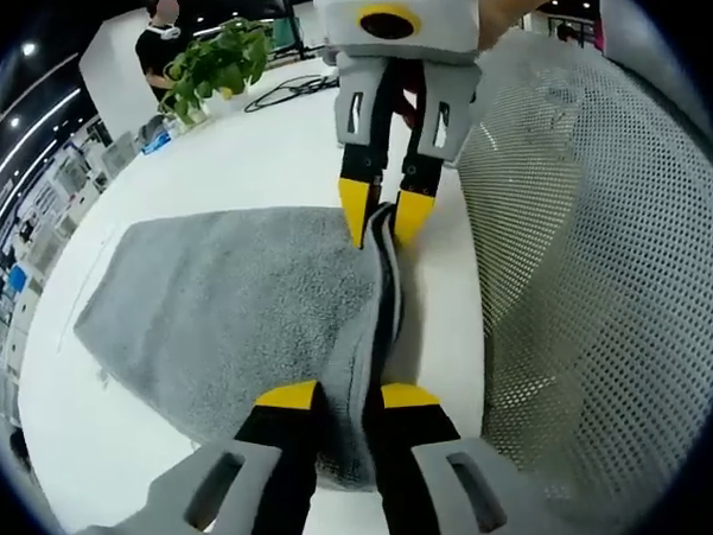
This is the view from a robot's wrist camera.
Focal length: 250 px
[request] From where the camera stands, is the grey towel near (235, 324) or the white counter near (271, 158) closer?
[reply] grey towel
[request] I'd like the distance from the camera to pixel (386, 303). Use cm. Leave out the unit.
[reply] 13.5
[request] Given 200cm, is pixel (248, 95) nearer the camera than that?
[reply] Yes
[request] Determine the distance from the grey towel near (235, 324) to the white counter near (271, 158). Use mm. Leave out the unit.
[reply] 245
